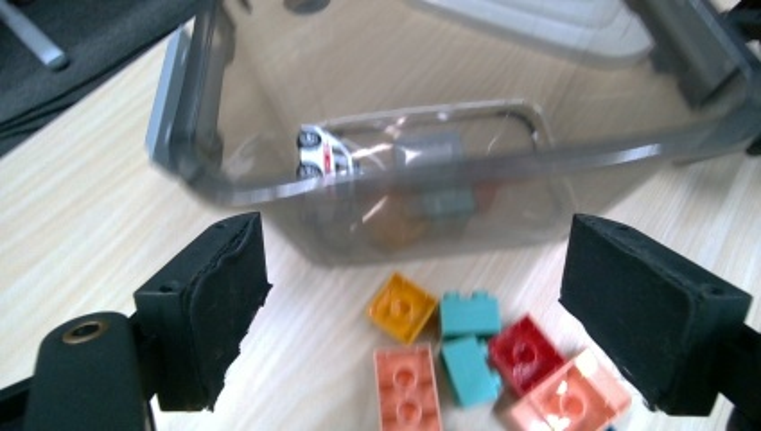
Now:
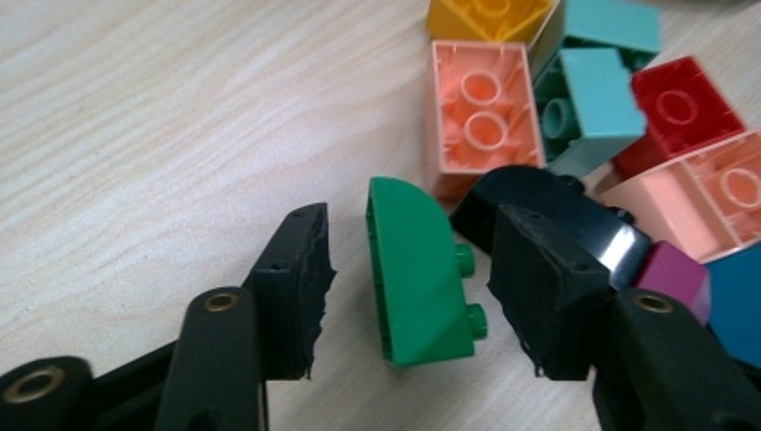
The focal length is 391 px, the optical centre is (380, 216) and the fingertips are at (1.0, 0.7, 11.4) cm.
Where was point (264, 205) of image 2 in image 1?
out of view
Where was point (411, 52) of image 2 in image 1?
[362, 333]
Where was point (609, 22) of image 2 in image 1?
[467, 316]
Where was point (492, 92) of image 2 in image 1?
[412, 379]
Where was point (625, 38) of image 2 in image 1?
[478, 324]
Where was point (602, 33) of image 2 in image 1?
[463, 325]
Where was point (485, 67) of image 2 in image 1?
[406, 361]
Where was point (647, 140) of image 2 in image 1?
[509, 385]
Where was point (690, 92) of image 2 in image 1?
[531, 341]
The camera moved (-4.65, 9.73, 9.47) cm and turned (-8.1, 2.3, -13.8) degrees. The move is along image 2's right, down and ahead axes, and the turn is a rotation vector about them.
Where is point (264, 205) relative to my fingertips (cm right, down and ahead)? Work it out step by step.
Match in image 1: out of view, so can't triangulate
Estimated depth ~ 13.2 cm
Right of the camera = (x - centre x) * depth / focal length = (264 - 380) * 13.2 / 391 = -3.9 cm
Down from the camera = (y - centre y) * depth / focal length = (205 - 216) * 13.2 / 391 = -0.4 cm
From the fingertips = (right, down, depth) - fingertips = (-3.9, -0.4, 13.2) - (1.0, 0.7, 11.4) = (-4.9, -1.1, 1.8) cm
Between the fingers? no
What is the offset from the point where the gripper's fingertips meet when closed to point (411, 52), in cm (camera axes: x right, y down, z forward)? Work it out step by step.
Match in image 1: (362, 333)
Lens distortion: small
With the camera's turn undone = (362, 333) rotated by (8.1, -2.3, 13.8) degrees = (327, 266)
Shift in y = 266 - 52 = 214 px
Pixels from centre = 266 - 216 = 50 px
Depth = (focal length * move down - pixels from centre * move ahead) / shift = (391 * 9.73 - 50 * 9.47) / 214 = (3804.43 - 473.5) / 214 = 3330.93 / 214 = 15.6 cm
Right of the camera = (x - centre x) * depth / focal length = (411 - 380) * 15.6 / 391 = 1.2 cm
Down from the camera = (y - centre y) * depth / focal length = (52 - 216) * 15.6 / 391 = -6.5 cm
From the fingertips = (right, down, depth) - fingertips = (1.2, -6.5, 15.6) - (1.0, 0.7, 11.4) = (0.2, -7.2, 4.2) cm
Between the fingers? no
